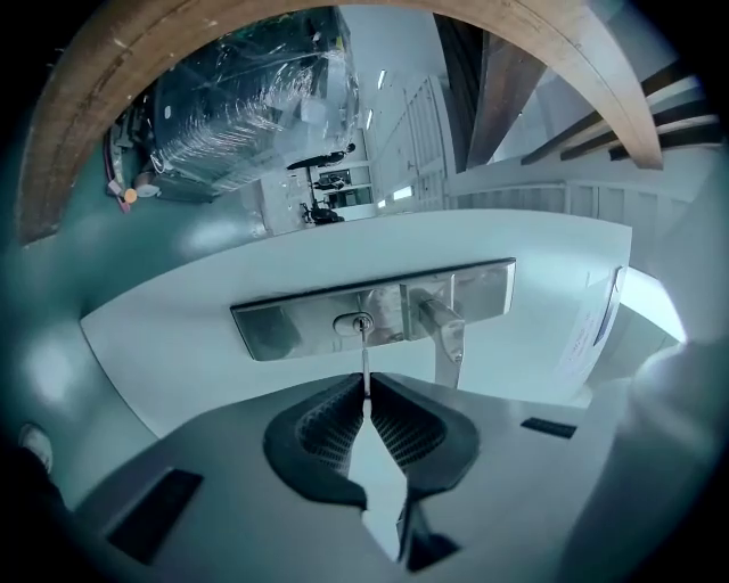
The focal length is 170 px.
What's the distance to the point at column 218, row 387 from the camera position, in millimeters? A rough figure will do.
213 millimeters.
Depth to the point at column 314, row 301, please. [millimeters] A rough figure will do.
173 millimeters.
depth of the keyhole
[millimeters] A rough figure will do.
190 millimeters.
